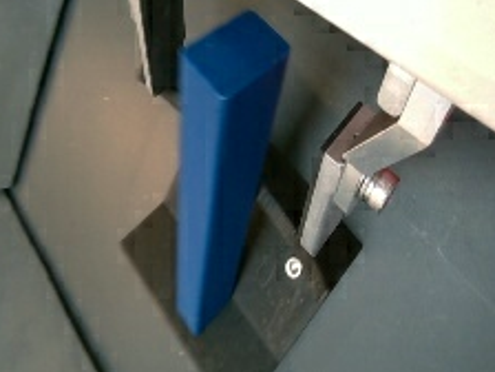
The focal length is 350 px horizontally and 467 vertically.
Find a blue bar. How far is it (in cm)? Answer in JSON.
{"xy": [233, 78], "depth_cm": 10.3}
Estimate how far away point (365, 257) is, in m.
0.20
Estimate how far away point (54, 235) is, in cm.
35.2
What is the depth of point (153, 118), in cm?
26.9
